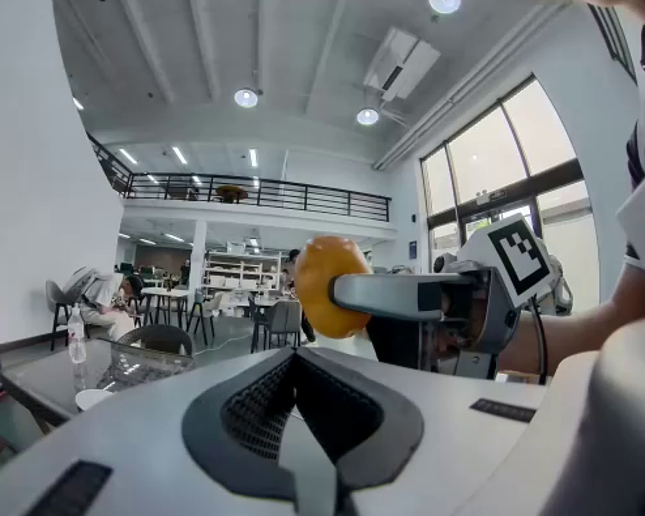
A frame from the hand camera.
Between the surface at (290,143) and the surface at (161,366), the one more in the foreground is the surface at (161,366).
From the viewpoint of this photo, the surface at (273,269) is four hundred sixty-seven centimetres away.
The surface at (246,197) has a depth from the camera of four hundred eighty-three centimetres.
